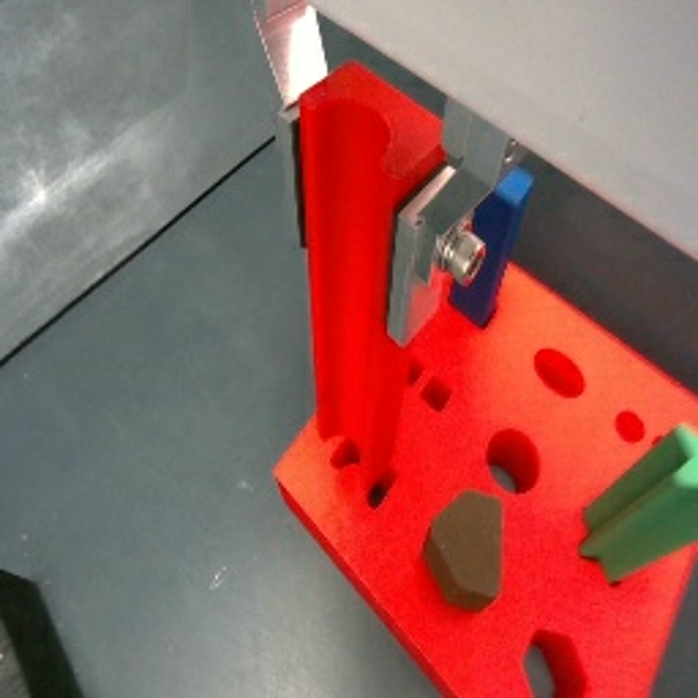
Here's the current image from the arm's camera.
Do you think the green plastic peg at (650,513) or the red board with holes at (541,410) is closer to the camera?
green plastic peg
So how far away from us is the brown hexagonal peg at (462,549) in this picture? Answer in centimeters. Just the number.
22.0
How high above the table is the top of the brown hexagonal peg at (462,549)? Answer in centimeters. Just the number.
10.1
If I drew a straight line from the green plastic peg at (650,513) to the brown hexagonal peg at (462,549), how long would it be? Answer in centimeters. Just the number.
9.1
